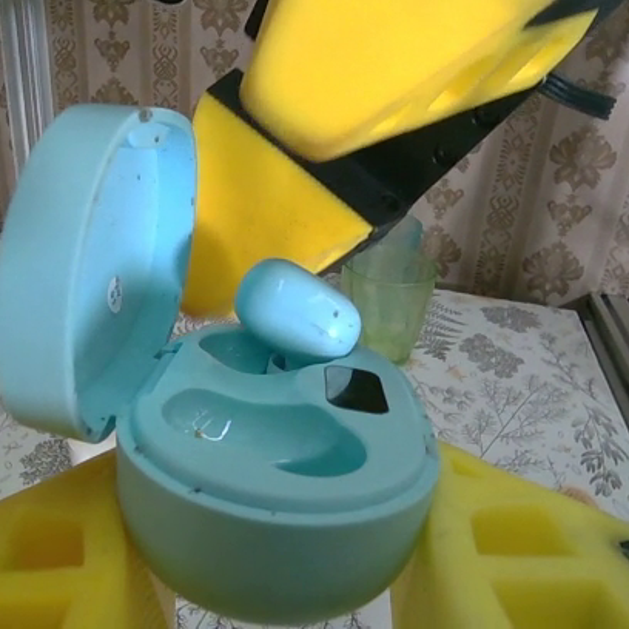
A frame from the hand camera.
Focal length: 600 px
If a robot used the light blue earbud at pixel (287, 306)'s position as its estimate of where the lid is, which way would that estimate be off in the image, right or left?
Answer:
Right
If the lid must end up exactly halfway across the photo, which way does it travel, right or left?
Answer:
Right
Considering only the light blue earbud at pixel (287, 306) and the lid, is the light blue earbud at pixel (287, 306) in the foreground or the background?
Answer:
The background
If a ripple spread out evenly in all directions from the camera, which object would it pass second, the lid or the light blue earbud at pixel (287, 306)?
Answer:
The light blue earbud
